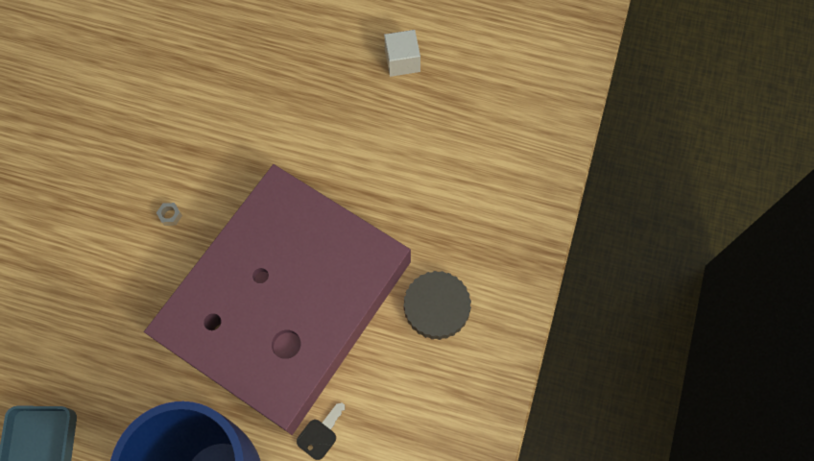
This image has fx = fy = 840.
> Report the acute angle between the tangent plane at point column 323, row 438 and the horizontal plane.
0 deg
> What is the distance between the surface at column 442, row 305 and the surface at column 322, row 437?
5 inches
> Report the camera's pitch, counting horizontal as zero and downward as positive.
70 deg
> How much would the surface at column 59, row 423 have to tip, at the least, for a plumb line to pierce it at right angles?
0 deg
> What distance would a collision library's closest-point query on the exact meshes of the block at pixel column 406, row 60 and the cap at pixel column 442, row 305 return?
7 inches
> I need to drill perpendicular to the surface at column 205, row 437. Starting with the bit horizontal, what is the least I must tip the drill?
9 deg
